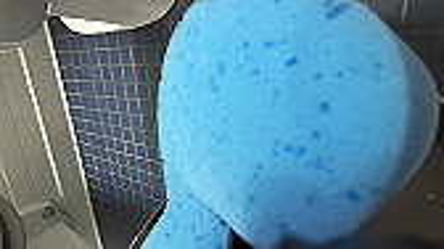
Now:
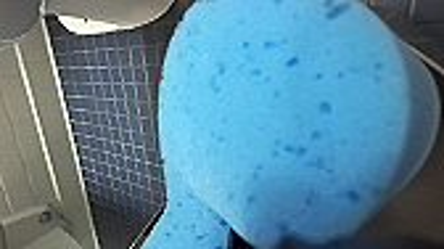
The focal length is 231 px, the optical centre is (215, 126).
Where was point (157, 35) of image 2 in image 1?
[158, 35]
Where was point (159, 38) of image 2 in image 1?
[160, 38]
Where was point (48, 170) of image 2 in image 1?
[51, 167]
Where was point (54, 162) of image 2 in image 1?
[56, 160]
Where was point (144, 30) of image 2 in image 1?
[145, 30]
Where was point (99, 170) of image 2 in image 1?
[101, 168]
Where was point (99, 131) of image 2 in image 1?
[101, 128]
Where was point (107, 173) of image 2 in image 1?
[109, 170]
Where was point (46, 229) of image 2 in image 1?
[49, 224]
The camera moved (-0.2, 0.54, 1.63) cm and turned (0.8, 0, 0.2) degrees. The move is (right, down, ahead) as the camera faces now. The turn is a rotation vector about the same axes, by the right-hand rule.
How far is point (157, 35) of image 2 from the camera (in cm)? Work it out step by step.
Match in image 1: (158, 35)
Lens distortion: small
Without the rotation = (158, 35) rotated by (-0.8, 0, -0.2) degrees = (158, 39)
Shift in y = 39 − 35 = 4 px, too small to triangulate
Estimated depth ≈ 59.5 cm
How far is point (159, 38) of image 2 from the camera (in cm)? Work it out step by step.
Match in image 1: (160, 38)
Lens distortion: small
Without the rotation = (160, 38) rotated by (-0.8, 0, -0.2) degrees = (160, 42)
Shift in y = 42 − 38 = 4 px, too small to triangulate
Estimated depth ≈ 59.4 cm
